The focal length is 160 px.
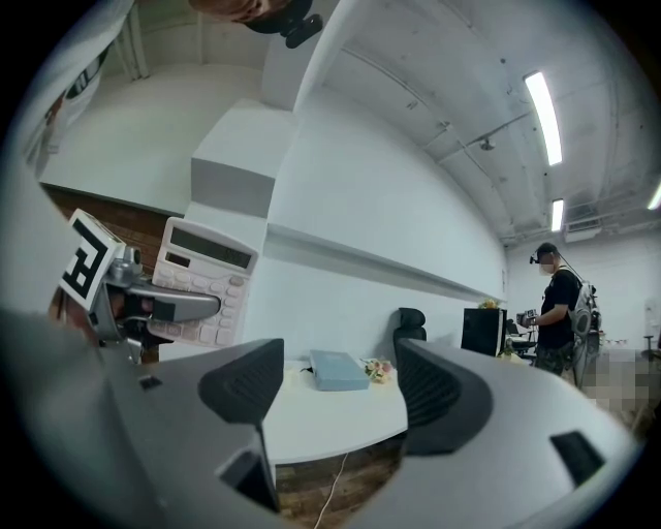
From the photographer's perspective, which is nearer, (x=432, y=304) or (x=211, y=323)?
(x=211, y=323)

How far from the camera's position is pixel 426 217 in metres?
1.343

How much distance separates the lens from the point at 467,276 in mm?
1637

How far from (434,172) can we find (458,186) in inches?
30.21

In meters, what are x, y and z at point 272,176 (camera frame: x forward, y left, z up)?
(0.595, 0.268, 0.371)

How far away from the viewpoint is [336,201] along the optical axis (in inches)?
36.53

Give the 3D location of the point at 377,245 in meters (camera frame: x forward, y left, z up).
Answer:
(1.020, -0.292, 0.113)

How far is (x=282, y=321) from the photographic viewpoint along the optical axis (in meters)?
0.859

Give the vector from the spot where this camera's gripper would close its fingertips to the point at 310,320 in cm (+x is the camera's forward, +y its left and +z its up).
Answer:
(82.3, 14.2, -31.4)

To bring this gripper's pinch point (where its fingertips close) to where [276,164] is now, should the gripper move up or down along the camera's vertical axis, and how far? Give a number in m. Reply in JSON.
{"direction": "up", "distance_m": 0.490}

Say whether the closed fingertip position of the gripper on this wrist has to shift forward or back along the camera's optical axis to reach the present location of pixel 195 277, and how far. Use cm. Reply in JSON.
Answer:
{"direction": "forward", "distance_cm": 3.7}

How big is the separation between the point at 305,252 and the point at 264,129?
2.384ft

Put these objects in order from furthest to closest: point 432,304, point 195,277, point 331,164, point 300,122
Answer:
point 432,304, point 331,164, point 300,122, point 195,277

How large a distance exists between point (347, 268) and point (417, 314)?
773mm

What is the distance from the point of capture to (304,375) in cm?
66.5

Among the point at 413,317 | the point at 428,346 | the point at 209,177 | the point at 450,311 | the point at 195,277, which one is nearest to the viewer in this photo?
the point at 428,346

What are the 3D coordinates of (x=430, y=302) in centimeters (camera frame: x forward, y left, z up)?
(146.1, -101.3, -42.3)

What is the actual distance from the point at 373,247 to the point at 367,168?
639 mm

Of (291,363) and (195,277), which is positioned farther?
(291,363)

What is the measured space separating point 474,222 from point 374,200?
7.608 ft

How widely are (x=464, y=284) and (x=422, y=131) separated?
1931 millimetres

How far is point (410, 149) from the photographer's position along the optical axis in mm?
1466

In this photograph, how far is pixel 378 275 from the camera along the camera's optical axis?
119.6 centimetres

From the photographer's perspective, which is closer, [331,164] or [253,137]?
[253,137]

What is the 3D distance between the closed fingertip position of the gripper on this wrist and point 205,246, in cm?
15.7

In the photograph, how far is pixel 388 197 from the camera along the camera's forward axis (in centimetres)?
114.6

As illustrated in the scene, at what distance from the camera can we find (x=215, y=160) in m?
0.493
